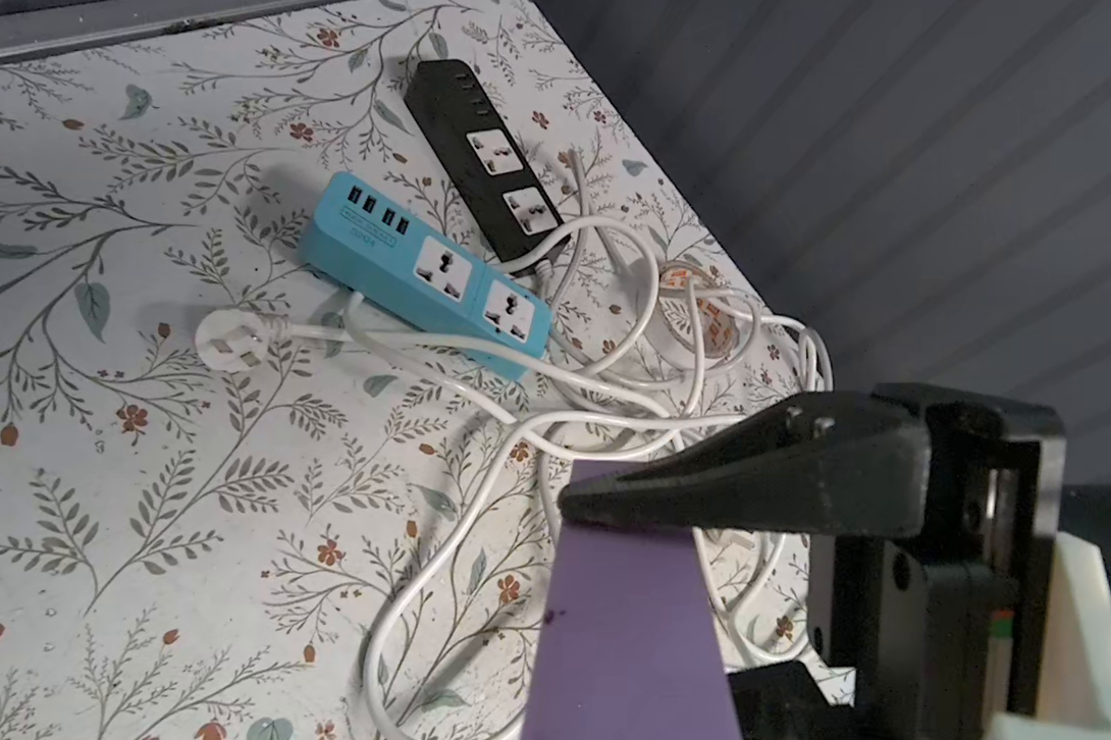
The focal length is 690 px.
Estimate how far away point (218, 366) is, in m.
0.359
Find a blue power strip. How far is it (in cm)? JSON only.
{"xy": [373, 248], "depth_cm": 41.3}
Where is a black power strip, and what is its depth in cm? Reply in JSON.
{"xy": [509, 201], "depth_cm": 50.5}
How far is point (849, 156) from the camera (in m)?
0.618
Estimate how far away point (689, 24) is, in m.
0.636
